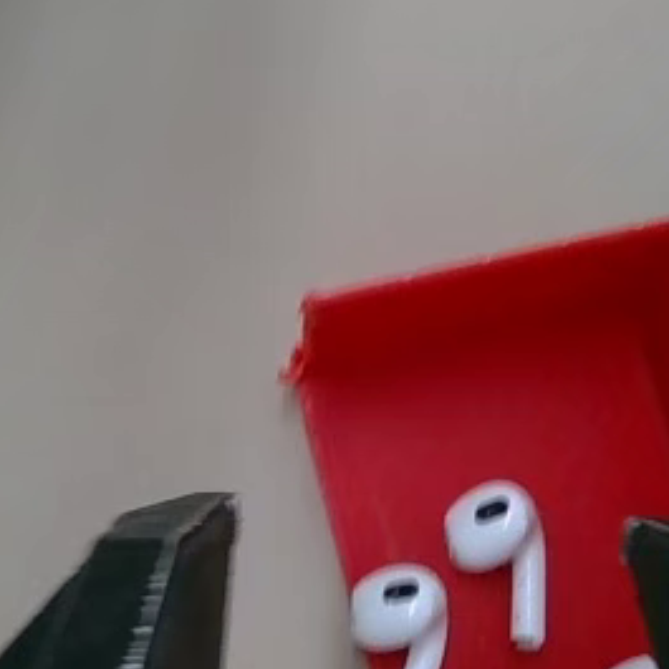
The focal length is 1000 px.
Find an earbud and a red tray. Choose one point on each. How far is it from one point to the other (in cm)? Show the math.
Earbud: pixel (491, 526), depth: about 18.5 cm
Red tray: pixel (564, 372), depth: about 20.1 cm
Difference across the image: about 3.5 cm
Depth difference = 20.1 - 18.5 = 1.6 cm
Total distance = sqrt(difference across the image^2 + depth difference^2) = sqrt(3.5^2 + 1.6^2) = 3.8 cm
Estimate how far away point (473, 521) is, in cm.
18.6
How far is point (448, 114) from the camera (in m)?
0.217
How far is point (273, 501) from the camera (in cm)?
19.6
